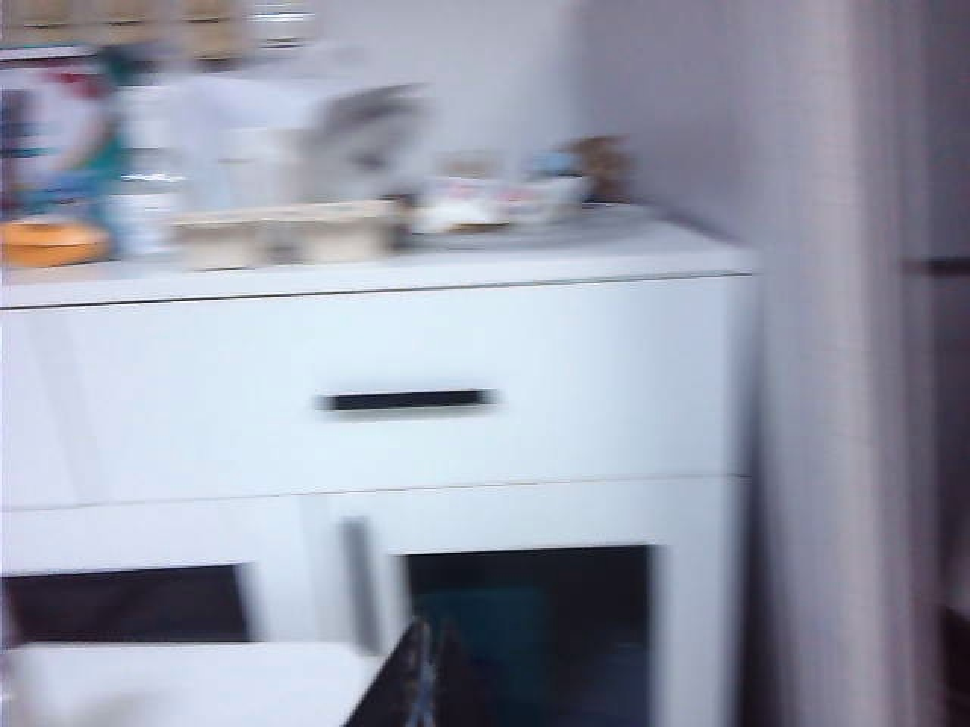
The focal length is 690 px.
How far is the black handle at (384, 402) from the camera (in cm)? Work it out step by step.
True size: about 15.9 cm
Opposite edges: (320, 405), (494, 397)
Size in the image = sqrt((494 - 320)^2 + (405 - 397)^2) = 174 px
Distance = focal length * true size / size in the image = 690 * 15.9 / 174 = 63.1 cm
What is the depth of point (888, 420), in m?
0.487
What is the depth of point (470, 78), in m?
1.182
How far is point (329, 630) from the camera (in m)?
0.703
